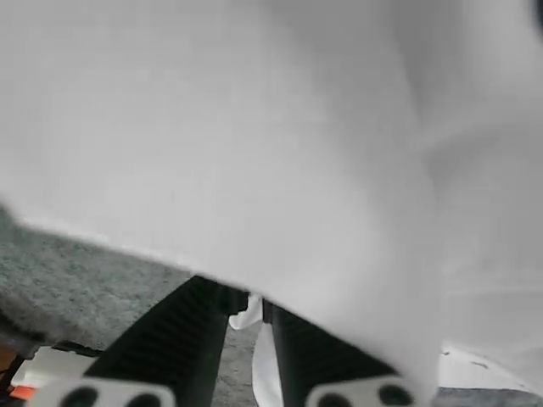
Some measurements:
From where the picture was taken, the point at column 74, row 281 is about 0.147 metres away.
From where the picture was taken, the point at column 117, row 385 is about 0.073 metres away.
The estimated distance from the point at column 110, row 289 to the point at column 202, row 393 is 0.075 metres.
